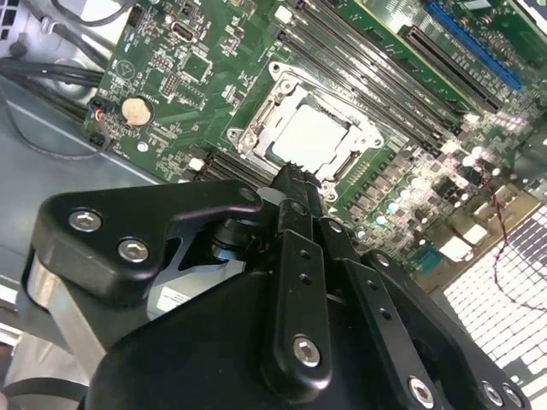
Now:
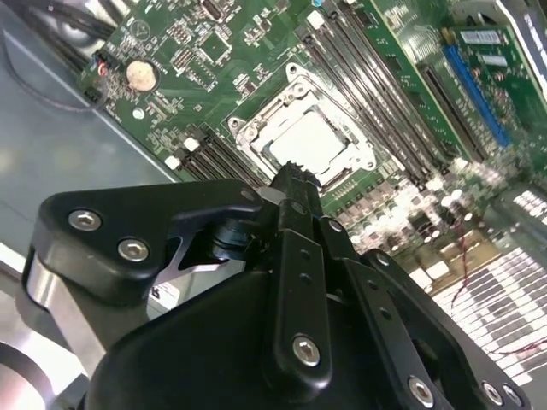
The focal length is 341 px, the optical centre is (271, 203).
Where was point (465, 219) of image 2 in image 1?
[493, 174]
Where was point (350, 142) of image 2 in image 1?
[351, 124]
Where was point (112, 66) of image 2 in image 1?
[107, 109]
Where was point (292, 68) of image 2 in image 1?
[275, 67]
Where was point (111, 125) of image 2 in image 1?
[121, 164]
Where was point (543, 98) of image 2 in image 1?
[539, 30]
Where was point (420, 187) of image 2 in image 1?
[434, 153]
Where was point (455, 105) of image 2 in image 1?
[451, 60]
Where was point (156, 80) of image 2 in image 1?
[151, 112]
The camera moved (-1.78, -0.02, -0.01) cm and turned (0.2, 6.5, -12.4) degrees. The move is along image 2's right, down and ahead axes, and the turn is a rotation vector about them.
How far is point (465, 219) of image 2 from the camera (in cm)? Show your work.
Match in image 1: (493, 174)
Lens distortion: small
With the camera's turn undone = (493, 174) rotated by (-0.2, -6.5, 12.4) degrees = (443, 218)
Disparity in x = 443 - 465 = -22 px
Pixels from centre = 443 - 271 = 172 px
Depth = (focal length * move right - pixels from centre * move ahead) / disparity = (341 * (-1.78) - 172 * (-0.01)) / (-22) = (-606.98 - (-1.72)) / (-22) = -605.26 / (-22) = 27.5 cm
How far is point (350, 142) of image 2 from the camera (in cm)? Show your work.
Match in image 1: (351, 124)
Lens distortion: small
With the camera's turn undone = (351, 124) rotated by (-0.2, -6.5, 12.4) degrees = (326, 141)
Disparity in x = 326 - 350 = -24 px
Pixels from centre = 326 - 271 = 55 px
Depth = (focal length * move right - pixels from centre * move ahead) / disparity = (341 * (-1.78) - 55 * (-0.01)) / (-24) = (-606.98 - (-0.55)) / (-24) = -606.43 / (-24) = 25.3 cm
